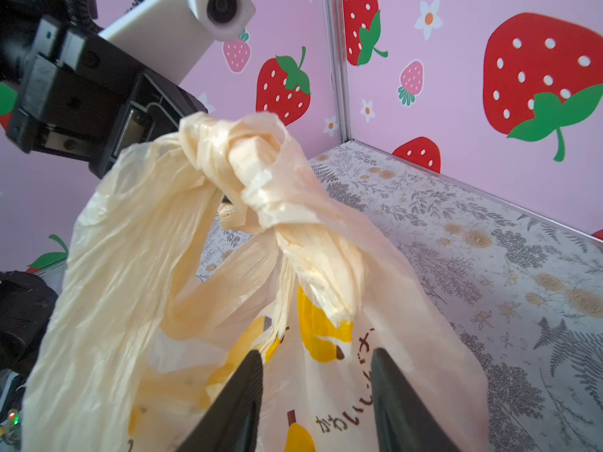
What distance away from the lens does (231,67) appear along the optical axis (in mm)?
621

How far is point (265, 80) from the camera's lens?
67.0 centimetres

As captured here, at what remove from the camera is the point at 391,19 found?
0.546m

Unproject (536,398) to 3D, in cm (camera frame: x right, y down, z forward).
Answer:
(24.6, 16.9, 25.2)

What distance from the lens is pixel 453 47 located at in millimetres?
460

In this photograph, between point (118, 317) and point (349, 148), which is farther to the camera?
point (349, 148)

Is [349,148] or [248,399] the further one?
[349,148]

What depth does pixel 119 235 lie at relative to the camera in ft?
0.362

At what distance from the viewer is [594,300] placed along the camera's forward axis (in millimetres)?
305

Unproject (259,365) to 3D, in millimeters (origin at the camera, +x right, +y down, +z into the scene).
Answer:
(-14, 46, 91)

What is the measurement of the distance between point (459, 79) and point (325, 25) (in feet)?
1.317

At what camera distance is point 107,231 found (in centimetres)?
11.0

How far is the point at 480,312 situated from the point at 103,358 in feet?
1.294

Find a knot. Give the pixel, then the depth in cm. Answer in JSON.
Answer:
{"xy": [248, 168], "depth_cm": 9.0}

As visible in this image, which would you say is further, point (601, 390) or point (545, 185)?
point (545, 185)

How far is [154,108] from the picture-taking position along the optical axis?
14.7 cm

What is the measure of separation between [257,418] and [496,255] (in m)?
0.440

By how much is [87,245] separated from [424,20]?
2.104 ft
